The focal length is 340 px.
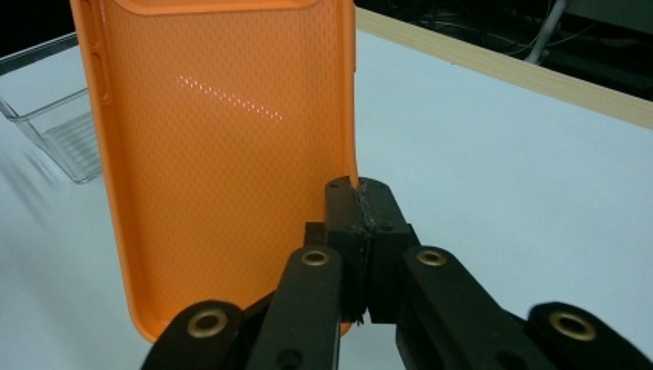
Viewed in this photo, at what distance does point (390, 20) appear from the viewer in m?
0.51

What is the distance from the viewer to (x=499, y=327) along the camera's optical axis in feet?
0.17

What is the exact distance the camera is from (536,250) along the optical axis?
0.779ft

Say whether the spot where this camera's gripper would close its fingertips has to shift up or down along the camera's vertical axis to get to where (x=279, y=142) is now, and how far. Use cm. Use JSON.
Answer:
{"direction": "up", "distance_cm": 1.8}

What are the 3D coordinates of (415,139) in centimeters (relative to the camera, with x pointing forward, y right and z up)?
(31.3, 8.3, 4.2)

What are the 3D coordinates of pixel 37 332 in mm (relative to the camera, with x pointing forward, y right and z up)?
(209, -181, -93)

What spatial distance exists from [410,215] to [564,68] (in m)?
1.67

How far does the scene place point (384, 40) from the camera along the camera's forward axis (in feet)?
1.41

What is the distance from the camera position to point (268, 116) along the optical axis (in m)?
0.09

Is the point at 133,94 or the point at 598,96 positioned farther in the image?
the point at 598,96

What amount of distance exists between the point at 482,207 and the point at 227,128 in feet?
0.75

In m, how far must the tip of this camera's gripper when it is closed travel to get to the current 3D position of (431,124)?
0.24

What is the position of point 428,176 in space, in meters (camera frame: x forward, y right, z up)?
(0.284, 0.087, 0.007)

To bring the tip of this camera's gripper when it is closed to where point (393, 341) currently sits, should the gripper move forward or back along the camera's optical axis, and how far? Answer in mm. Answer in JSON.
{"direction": "forward", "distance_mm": 89}

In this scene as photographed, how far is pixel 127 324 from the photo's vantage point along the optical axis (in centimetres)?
21.1

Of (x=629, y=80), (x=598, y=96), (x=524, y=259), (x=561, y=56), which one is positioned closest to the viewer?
(x=524, y=259)

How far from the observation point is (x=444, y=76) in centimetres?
37.7

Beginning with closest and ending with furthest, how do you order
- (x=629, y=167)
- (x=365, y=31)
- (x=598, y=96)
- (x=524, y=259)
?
(x=524, y=259) < (x=629, y=167) < (x=598, y=96) < (x=365, y=31)

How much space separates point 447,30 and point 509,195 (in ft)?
5.64

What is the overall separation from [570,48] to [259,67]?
1996 mm

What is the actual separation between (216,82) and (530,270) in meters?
0.23

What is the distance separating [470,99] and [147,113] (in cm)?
33.2

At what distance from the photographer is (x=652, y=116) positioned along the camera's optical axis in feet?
1.17

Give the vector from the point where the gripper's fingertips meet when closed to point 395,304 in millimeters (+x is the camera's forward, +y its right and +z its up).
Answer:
(-37, 7, -21)

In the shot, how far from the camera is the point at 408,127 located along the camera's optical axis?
1.062 ft

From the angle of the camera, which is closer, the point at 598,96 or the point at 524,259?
the point at 524,259
